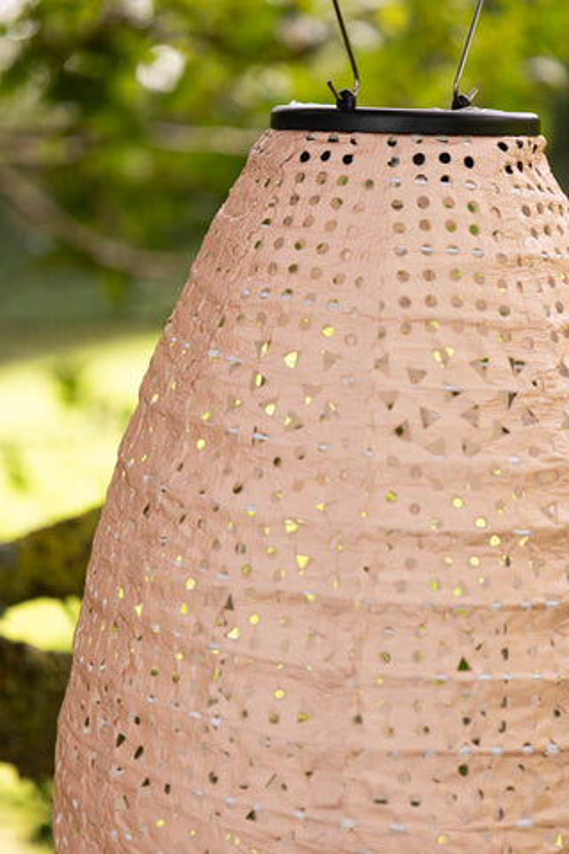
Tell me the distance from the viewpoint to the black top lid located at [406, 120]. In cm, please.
87.3 cm

